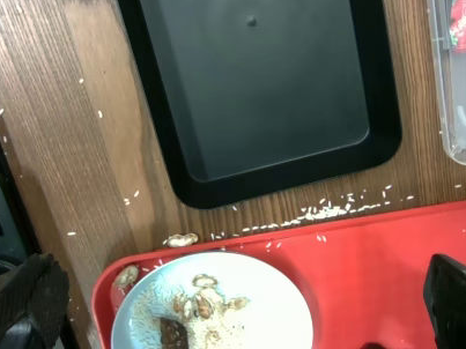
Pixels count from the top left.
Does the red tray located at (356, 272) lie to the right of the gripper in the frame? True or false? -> true
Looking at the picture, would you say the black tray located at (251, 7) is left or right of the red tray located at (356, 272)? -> left
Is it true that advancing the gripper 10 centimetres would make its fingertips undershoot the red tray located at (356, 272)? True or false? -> true
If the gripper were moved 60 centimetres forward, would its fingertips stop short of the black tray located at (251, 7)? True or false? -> false
